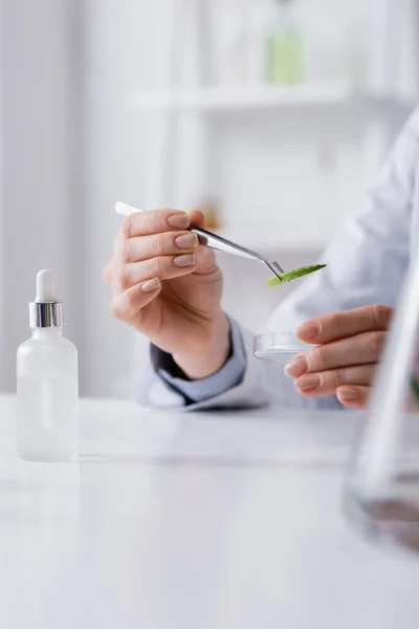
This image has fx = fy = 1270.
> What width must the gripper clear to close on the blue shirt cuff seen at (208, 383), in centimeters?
6.6 cm
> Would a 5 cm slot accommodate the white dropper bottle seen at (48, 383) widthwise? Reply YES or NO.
YES
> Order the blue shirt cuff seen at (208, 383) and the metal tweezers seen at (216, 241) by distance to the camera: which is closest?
The metal tweezers
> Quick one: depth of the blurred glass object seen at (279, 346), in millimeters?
793 mm
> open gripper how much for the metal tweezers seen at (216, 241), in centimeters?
0.8 cm
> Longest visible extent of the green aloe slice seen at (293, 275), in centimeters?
3.7 cm
